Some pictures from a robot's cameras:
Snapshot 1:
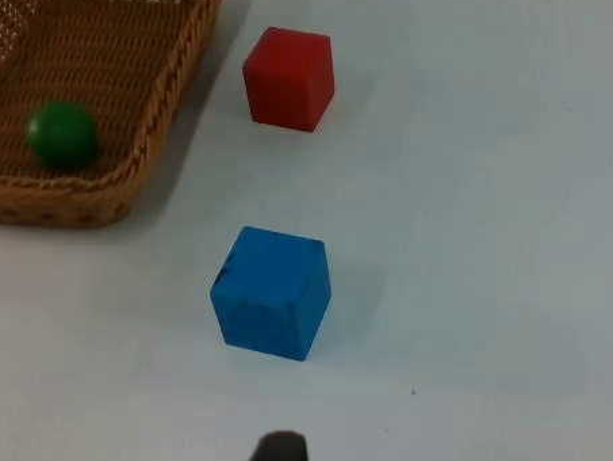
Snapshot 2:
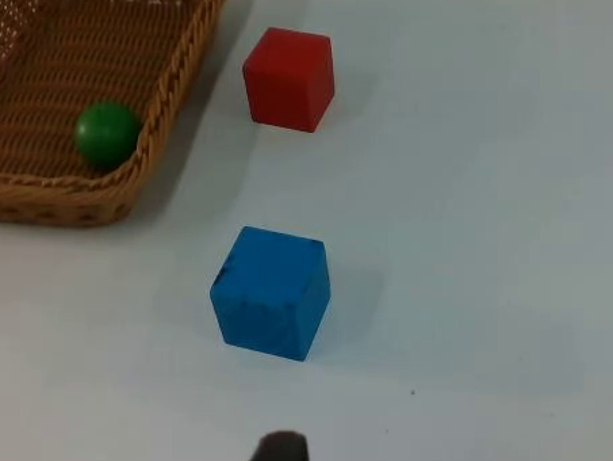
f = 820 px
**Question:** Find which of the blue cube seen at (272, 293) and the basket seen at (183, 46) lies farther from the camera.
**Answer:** The basket is the farther one.

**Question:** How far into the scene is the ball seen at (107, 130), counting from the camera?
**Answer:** Approximately 535 millimeters.

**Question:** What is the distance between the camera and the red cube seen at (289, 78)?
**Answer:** Approximately 557 millimeters.

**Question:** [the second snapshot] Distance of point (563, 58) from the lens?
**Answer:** Close to 619 millimeters.

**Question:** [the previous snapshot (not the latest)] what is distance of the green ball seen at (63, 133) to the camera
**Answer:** Looks like 543 millimeters.

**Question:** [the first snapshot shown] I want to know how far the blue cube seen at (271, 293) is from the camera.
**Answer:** Close to 428 millimeters.

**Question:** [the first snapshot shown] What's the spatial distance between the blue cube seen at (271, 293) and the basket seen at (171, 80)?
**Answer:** Around 186 millimeters, point to point.

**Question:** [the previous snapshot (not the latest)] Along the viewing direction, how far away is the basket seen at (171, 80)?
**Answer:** Approximately 543 millimeters.

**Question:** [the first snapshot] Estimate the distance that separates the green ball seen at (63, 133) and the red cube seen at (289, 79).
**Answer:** It's about 150 millimeters.

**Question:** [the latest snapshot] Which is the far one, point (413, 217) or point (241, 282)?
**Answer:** Point (413, 217).

